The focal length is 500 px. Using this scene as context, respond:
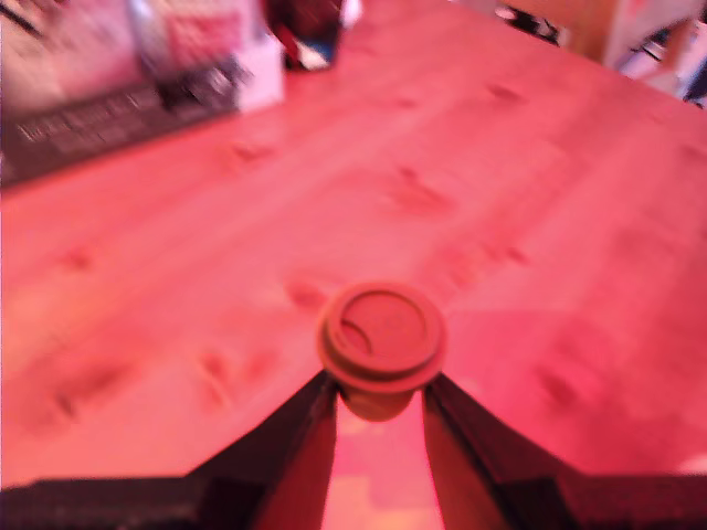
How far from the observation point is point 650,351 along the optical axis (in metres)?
0.304

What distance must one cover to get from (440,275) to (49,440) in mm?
230

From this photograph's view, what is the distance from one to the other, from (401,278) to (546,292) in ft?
0.315

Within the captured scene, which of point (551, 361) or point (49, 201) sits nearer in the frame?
point (551, 361)

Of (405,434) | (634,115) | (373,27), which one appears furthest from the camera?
(373,27)

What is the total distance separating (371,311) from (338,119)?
344mm

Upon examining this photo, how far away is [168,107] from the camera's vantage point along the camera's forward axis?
0.365 meters

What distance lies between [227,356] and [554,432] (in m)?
0.177

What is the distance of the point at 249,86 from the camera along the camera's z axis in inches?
15.92

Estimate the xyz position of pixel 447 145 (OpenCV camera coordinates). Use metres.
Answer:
(0.078, -0.107, 0.427)

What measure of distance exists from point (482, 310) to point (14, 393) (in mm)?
255

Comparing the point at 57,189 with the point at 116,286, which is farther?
the point at 57,189

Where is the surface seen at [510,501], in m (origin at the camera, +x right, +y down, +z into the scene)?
(0.020, 0.030, 0.066)

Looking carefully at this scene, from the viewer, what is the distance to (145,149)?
0.374 m

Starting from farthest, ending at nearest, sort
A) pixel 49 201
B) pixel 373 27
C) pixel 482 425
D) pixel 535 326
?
pixel 373 27 > pixel 49 201 > pixel 535 326 > pixel 482 425

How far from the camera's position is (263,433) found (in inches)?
3.60

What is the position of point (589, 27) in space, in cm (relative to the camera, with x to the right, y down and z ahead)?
(28.7, -30.1, 62.0)

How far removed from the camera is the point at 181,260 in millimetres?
308

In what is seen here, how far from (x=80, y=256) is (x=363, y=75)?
1.029 feet

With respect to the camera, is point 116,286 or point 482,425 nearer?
point 482,425

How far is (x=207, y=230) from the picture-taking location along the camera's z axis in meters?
0.328

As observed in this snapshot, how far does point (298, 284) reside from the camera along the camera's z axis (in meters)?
0.307

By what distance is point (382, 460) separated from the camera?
0.241 metres
